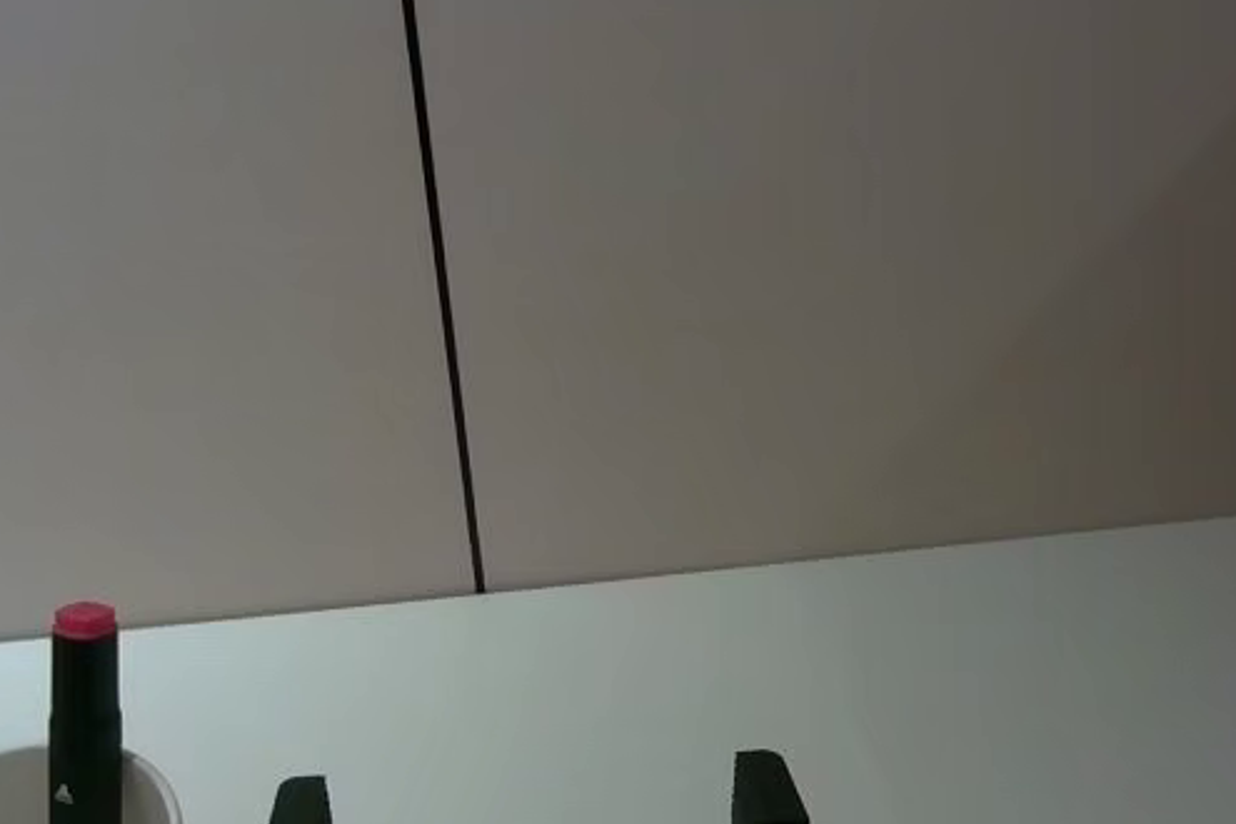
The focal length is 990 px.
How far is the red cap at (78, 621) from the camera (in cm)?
20.4
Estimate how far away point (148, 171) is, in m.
0.366
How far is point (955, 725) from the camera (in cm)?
39.8
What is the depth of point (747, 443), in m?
0.442
